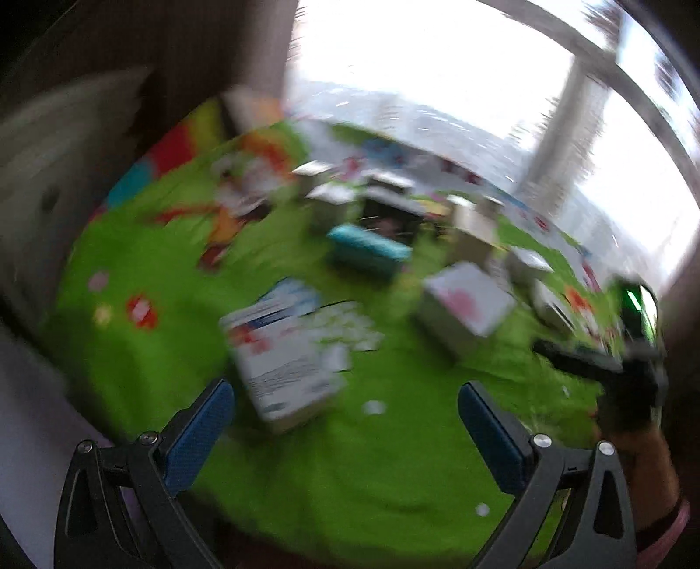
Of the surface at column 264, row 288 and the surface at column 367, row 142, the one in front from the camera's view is the surface at column 264, row 288.
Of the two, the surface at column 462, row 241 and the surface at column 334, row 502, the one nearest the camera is the surface at column 334, row 502.
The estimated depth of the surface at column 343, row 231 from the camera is twenty-five centimetres.
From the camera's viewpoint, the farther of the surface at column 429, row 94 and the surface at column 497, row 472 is the surface at column 429, row 94.
